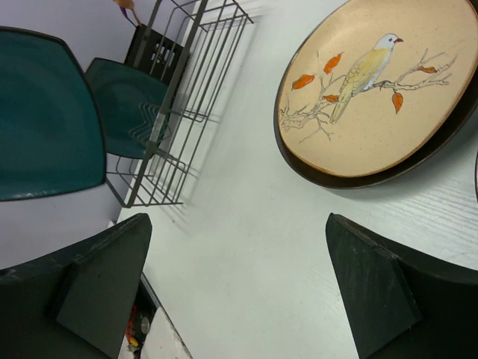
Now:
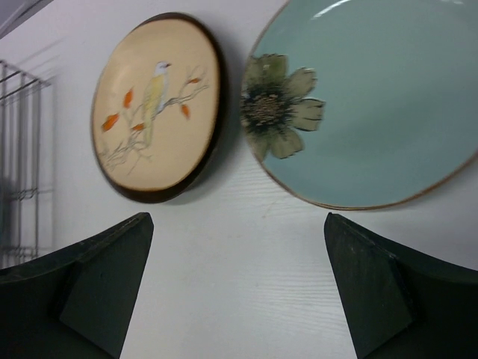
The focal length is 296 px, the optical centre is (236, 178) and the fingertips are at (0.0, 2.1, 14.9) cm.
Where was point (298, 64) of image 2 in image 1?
out of view
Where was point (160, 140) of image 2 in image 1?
[350, 122]
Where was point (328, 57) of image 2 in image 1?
out of view
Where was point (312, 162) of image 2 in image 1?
out of view
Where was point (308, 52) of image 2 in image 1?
out of view
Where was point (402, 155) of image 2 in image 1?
out of view
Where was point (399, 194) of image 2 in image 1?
out of view
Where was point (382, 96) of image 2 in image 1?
out of view
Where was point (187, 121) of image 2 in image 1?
[394, 114]
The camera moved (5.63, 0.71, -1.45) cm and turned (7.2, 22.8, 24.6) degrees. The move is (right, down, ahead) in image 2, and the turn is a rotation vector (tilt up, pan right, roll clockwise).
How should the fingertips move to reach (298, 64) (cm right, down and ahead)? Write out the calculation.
Same point in image 1: out of view, so can't triangulate
Depth by eye ≈ 26.3 cm
Right of the camera = (x − centre x) × depth / focal length = (298 − 236) × 26.3 / 296 = 5.5 cm
Down from the camera = (y − centre y) × depth / focal length = (64 − 178) × 26.3 / 296 = -10.1 cm
Offset = (right, down, depth) − fingertips = (5.5, -10.1, 26.3) − (0.0, 2.1, 14.9) = (5.5, -12.2, 11.4) cm
Would closing now pinch that exact spot? no
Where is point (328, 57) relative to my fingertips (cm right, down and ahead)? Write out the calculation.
Same point in image 1: out of view, so can't triangulate
Depth by eye ≈ 25.0 cm
Right of the camera ≈ 7.9 cm
Down from the camera ≈ -10.3 cm
Offset = (right, down, depth) − fingertips = (7.9, -10.3, 25.0) − (0.0, 2.1, 14.9) = (7.9, -12.4, 10.1) cm
Would closing now pinch that exact spot? no
